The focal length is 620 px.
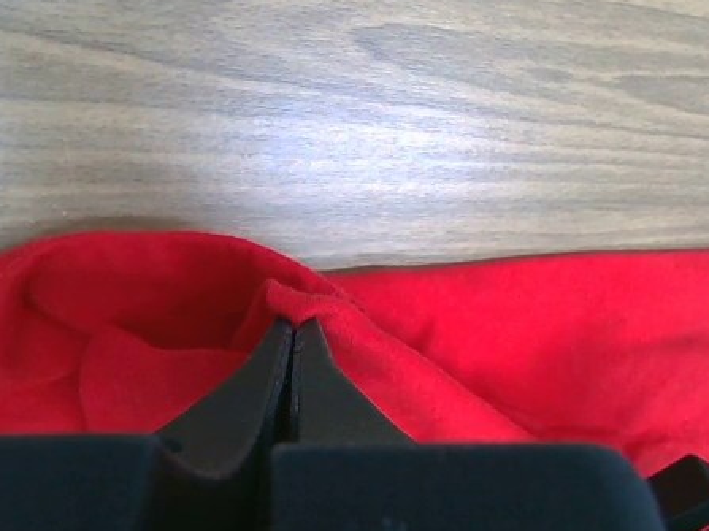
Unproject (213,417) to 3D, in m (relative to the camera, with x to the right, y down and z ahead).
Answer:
(-0.019, 0.021, 0.085)

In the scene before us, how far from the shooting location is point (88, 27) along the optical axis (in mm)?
153

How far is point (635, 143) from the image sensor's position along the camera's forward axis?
252mm

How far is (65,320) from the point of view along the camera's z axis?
16.2cm

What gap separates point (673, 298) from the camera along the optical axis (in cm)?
27.9

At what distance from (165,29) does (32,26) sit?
3.3 centimetres

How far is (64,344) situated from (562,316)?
0.594 ft

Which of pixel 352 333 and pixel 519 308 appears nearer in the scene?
pixel 352 333

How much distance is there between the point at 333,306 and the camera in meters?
0.168

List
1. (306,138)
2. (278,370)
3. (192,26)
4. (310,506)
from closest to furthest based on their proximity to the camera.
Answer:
(310,506) < (278,370) < (192,26) < (306,138)

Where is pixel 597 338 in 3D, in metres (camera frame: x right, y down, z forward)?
(0.100, 0.030, 0.261)

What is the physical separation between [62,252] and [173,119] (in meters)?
0.047

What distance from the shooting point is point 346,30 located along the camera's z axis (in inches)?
7.30

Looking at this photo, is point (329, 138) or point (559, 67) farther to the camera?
point (559, 67)

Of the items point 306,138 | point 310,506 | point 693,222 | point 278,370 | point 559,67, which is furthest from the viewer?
point 693,222

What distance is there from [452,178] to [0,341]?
0.483ft

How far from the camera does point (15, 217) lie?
156 mm

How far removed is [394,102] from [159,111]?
74mm

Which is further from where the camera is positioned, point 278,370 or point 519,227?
point 519,227

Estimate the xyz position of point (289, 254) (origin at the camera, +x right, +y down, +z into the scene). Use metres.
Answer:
(-0.020, -0.003, 0.193)

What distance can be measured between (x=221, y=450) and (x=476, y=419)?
0.167 metres

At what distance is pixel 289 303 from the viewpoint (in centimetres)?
15.5

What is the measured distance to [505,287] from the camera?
0.233 metres
